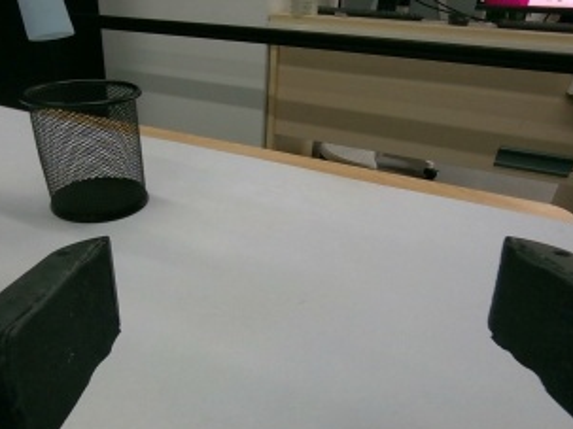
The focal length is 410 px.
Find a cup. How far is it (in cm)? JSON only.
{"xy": [87, 150], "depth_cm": 31.1}
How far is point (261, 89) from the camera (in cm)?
151.1
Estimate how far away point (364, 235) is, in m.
0.340
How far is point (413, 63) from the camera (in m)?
1.290
